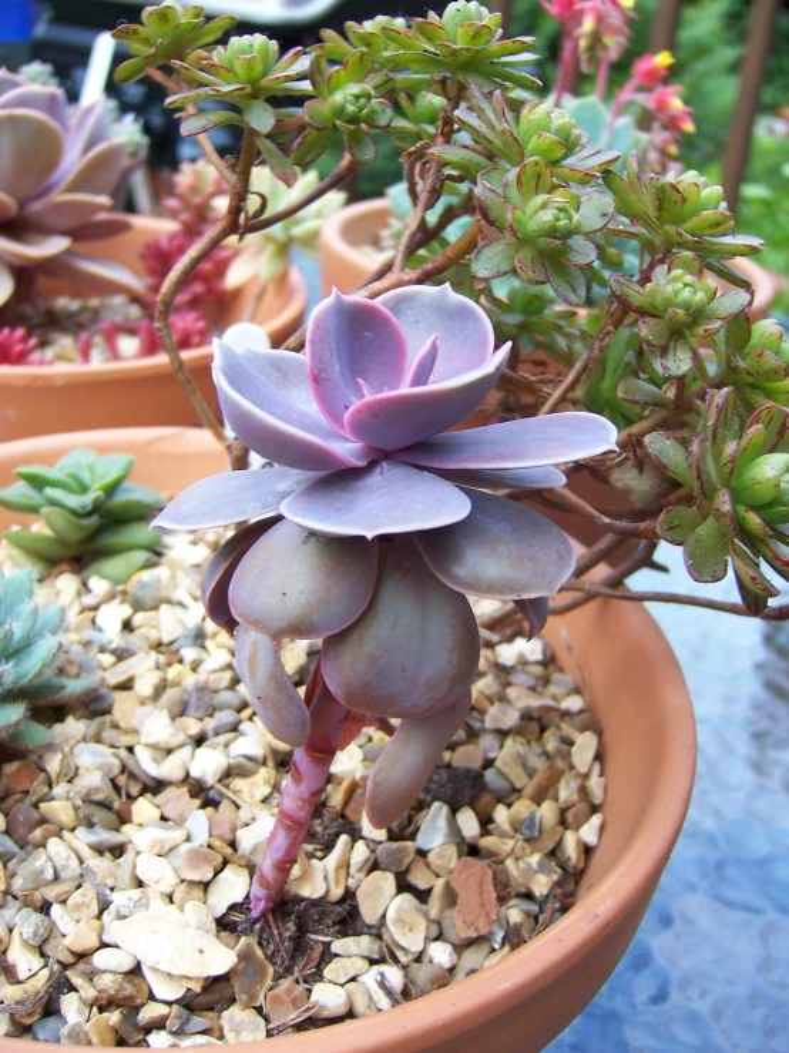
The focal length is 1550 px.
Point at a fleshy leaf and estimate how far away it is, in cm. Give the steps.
Location: (376, 502)
Edges: (281, 507), (467, 499)
Size in pixels = √((467 - 281)² + (507 - 499)²) = 186 px
True size ≈ 4.0 cm
Distance from the camera = focal length · true size / size in pixels = 1550 · 4.0 / 186 = 33.3 cm
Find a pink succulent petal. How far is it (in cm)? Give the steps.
Location: (516, 442)
Edges: (393, 456), (615, 431)
Size in pixels = √((615 - 393)² + (456 - 431)²) = 223 px
True size ≈ 4.9 cm
Distance from the camera = focal length · true size / size in pixels = 1550 · 4.9 / 223 = 34.1 cm
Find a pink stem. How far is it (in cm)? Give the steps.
Location: (298, 794)
Edges: (258, 916), (318, 663)
Size in pixels = √((318 - 258)² + (916 - 663)²) = 260 px
True size ≈ 6.6 cm
Distance from the camera = focal length · true size / size in pixels = 1550 · 6.6 / 260 = 39.3 cm
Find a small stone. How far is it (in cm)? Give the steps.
Location: (173, 943)
Edges: (113, 922), (232, 965)
Size in pixels = √((232 - 113)² + (965 - 922)²) = 127 px
True size ≈ 3.4 cm
Distance from the camera = focal length · true size / size in pixels = 1550 · 3.4 / 127 = 41.5 cm
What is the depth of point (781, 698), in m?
0.598
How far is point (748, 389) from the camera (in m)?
0.393
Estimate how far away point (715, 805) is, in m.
0.539
